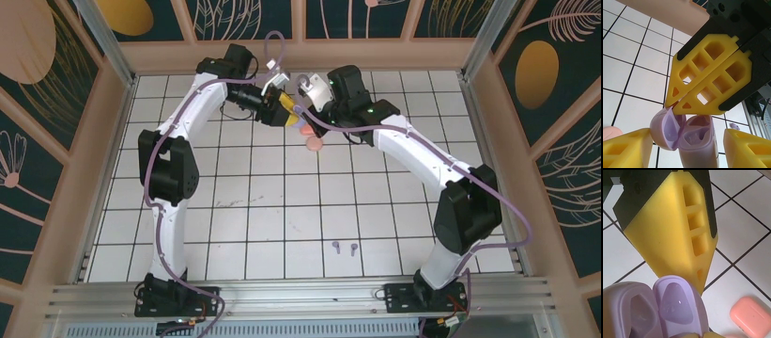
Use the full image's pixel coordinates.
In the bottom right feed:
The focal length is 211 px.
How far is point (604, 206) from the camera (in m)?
0.390
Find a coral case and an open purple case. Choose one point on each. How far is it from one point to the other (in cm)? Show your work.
Coral case: pixel (753, 316), depth ≈ 29.2 cm
Open purple case: pixel (633, 322), depth ≈ 8.3 cm
Offset in the image plane ≈ 11.3 cm
Depth offset = 29.2 - 8.3 = 20.9 cm
Distance = √(offset in the image plane² + depth offset²) = √(11.3² + 20.9²) = 23.8 cm
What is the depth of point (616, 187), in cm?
40.9
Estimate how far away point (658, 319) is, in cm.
9.1
